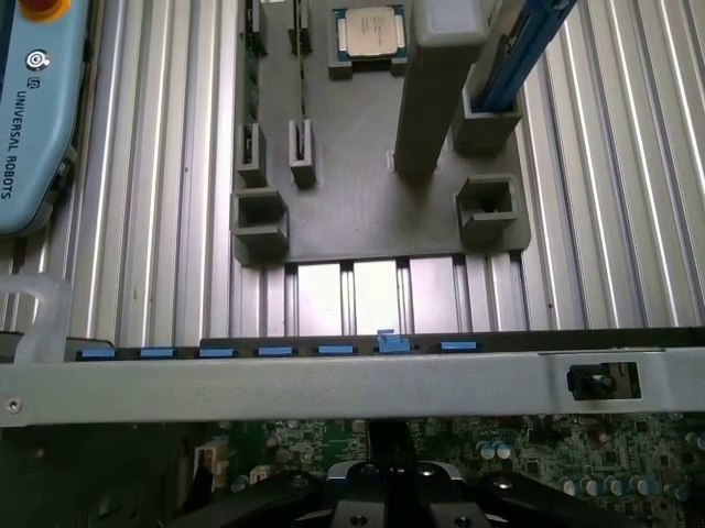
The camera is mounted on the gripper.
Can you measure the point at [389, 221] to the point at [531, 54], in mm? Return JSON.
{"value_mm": 133}

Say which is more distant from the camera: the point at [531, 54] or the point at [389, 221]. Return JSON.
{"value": "point at [389, 221]"}

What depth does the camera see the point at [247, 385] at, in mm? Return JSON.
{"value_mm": 121}

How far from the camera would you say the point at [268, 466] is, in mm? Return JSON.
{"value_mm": 257}

